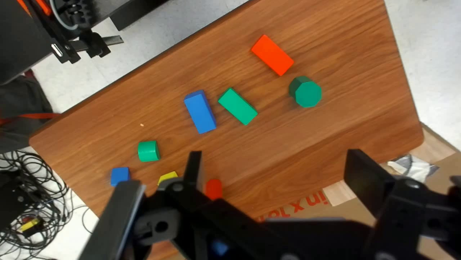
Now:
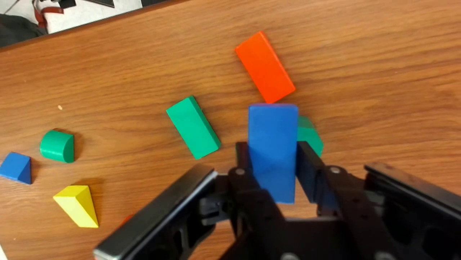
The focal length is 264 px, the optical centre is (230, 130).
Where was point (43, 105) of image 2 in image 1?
[129, 127]
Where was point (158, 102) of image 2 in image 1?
[208, 98]
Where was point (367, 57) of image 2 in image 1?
[328, 29]
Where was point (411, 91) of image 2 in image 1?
[359, 40]
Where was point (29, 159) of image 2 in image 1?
[128, 168]
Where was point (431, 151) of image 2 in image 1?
[381, 71]
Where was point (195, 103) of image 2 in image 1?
[234, 90]
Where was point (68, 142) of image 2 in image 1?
[155, 145]
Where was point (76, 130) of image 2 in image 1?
[157, 136]
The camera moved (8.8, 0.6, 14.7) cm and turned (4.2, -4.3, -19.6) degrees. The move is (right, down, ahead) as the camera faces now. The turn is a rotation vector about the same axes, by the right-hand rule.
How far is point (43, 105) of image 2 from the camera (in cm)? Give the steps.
Match in image 1: (129, 127)
Lens distortion: small
Without the rotation = (129, 127) rotated by (-4.2, 4.3, 19.6) degrees = (154, 116)
Parallax in x = 154 - 43 = 111 px
Pixels from centre = 154 - 230 = -76 px
Depth = (focal length * move right - pixels from centre * move ahead) / parallax = (264 * 8.8 - (-76) * 14.7) / 111 = (2323.2 - (-1117.2)) / 111 = 3440.4 / 111 = 31.0 cm
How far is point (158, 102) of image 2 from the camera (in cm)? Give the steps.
Match in image 1: (208, 98)
Lens distortion: small
Without the rotation = (208, 98) rotated by (-4.2, 4.3, 19.6) degrees = (236, 115)
Parallax in x = 236 - 158 = 78 px
Pixels from centre = 236 - 230 = 6 px
Depth = (focal length * move right - pixels from centre * move ahead) / parallax = (264 * 8.8 - 6 * 14.7) / 78 = (2323.2 - 88.2) / 78 = 2235 / 78 = 28.7 cm
